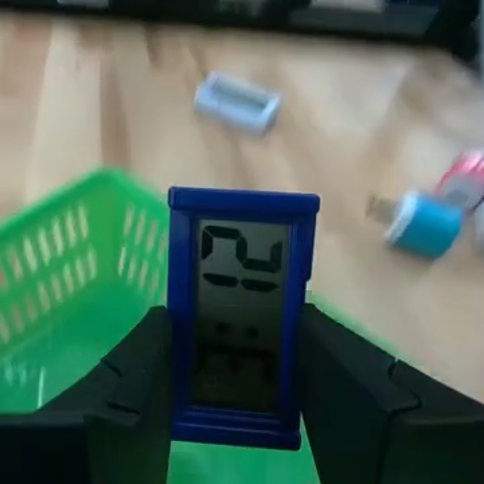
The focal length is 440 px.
Could a parallel gripper set to 2.7 in close around the blue clock?
Answer:
yes
Need the blue clock's length. Reply in plain English.
Answer:
Probably 2.1 in.
Report the depth value at the blue clock. Reply in plain English.
Answer:
Close to 3.7 in.
